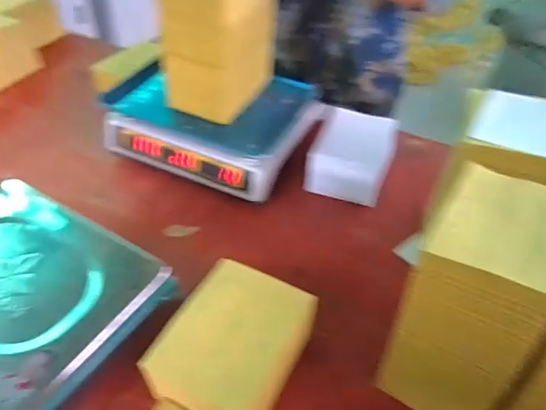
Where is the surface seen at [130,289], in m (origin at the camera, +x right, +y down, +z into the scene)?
(-0.171, 0.102, 0.531)

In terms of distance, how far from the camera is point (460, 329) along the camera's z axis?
435 millimetres

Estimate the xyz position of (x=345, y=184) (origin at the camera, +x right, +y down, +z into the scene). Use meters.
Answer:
(0.124, -0.034, 0.768)

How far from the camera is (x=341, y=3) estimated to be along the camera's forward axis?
942 mm

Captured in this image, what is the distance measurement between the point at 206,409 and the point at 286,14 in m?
0.87

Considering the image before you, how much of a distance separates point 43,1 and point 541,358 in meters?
1.29

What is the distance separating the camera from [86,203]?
71.4cm

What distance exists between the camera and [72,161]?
804mm

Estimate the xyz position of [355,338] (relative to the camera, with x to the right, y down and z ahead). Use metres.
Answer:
(0.109, 0.177, 0.589)

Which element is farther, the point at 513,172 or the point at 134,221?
the point at 134,221

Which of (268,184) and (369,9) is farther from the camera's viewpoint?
(369,9)

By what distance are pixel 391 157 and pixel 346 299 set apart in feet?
1.06

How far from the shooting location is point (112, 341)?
482 millimetres

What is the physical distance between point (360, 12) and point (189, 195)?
0.52 metres

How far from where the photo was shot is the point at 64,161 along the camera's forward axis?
2.635 feet

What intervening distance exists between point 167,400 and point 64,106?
690 millimetres

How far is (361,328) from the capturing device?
0.60 metres

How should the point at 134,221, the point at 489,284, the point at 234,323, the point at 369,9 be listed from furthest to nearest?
the point at 369,9 → the point at 134,221 → the point at 234,323 → the point at 489,284

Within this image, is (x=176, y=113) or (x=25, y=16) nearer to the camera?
(x=176, y=113)

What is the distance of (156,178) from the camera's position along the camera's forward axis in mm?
791

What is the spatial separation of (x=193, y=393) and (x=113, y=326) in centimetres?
11.3

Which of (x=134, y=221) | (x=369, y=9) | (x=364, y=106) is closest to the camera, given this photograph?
(x=134, y=221)

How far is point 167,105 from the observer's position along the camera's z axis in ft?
2.53
